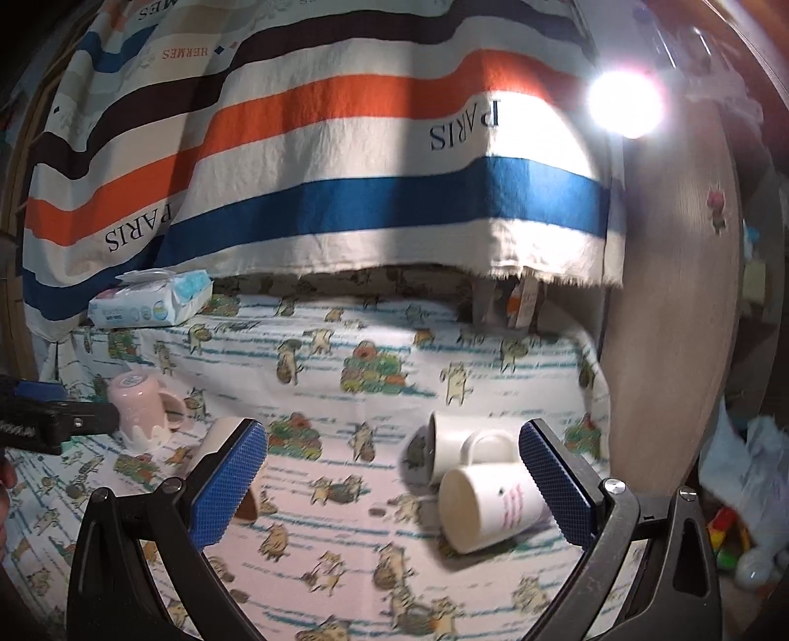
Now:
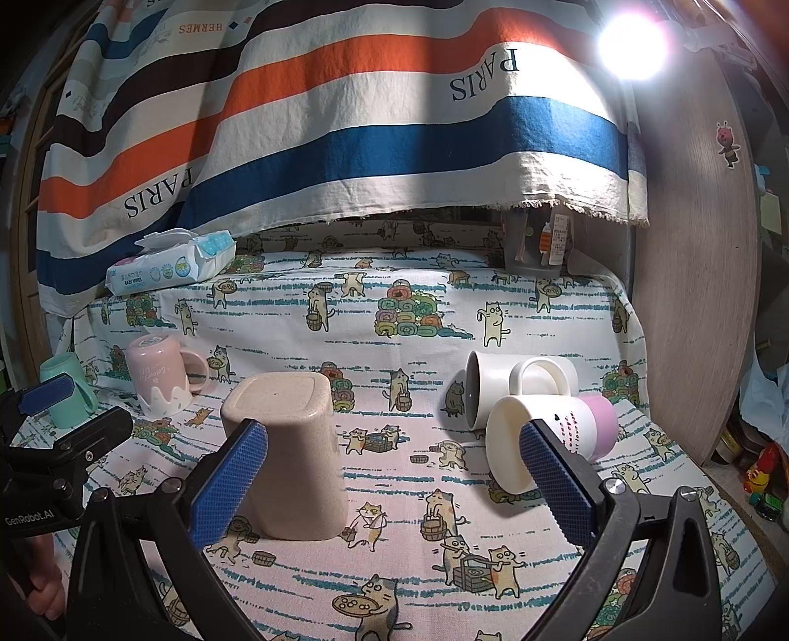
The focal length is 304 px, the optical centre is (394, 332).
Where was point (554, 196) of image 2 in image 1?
[522, 268]
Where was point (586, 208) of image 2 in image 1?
[555, 278]
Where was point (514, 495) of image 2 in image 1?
[460, 553]
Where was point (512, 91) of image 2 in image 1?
[490, 150]
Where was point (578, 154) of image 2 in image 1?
[553, 219]
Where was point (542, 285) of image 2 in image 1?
[508, 345]
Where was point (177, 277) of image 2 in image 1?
[155, 319]
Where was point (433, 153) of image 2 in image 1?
[407, 207]
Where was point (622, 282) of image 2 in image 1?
[592, 338]
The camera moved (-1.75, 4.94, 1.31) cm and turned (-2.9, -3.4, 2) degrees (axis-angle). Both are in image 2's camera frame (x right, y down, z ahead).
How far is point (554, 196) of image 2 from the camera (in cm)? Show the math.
In image 1: (522, 268)
Lens distortion: too large to triangulate
Depth by eye ~ 23.7 cm
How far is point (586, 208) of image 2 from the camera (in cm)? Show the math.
In image 1: (555, 278)
Lens distortion: too large to triangulate
Depth by eye ~ 24.0 cm
